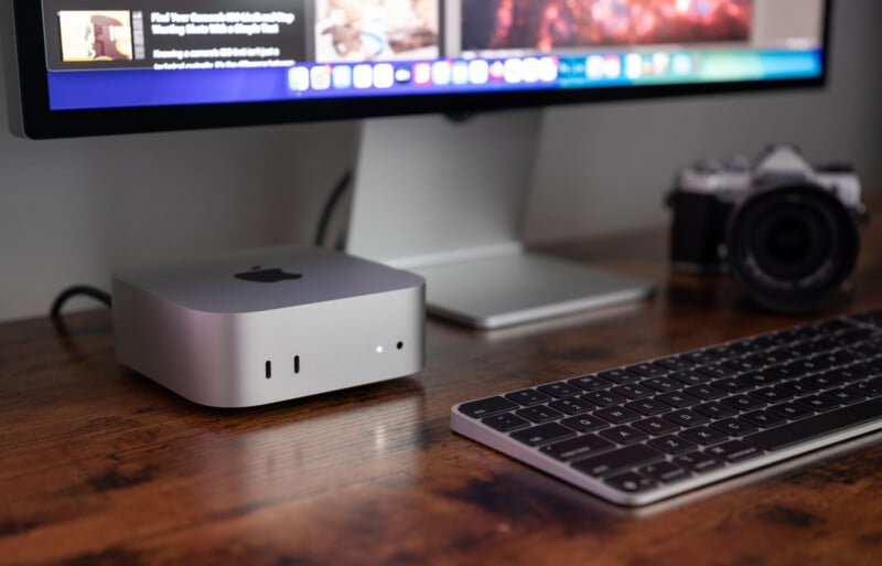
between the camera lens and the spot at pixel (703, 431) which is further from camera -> The camera lens
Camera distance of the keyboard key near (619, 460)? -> About 81.0 centimeters
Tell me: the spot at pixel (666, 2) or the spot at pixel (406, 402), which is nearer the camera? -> The spot at pixel (406, 402)
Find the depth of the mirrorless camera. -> About 107.4 centimeters
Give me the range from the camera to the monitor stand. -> About 112.9 centimeters
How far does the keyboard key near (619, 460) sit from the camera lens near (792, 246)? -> About 31.6 centimeters
